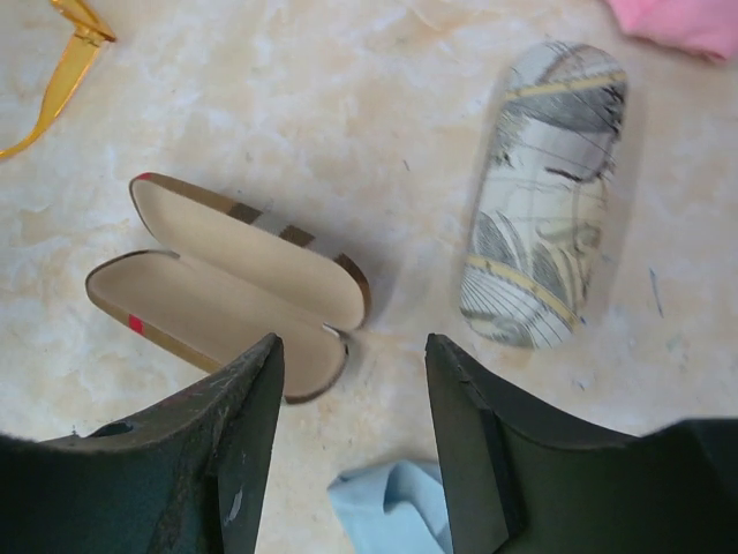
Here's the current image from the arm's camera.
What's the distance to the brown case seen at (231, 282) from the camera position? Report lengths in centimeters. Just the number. 29.0
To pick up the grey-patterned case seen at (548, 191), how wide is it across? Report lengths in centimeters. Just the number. 6.2
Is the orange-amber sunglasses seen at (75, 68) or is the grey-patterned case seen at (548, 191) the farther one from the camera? orange-amber sunglasses
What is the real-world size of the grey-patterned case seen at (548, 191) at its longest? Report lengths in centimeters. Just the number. 15.6
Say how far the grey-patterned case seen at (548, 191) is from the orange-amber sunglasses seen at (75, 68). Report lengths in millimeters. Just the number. 356
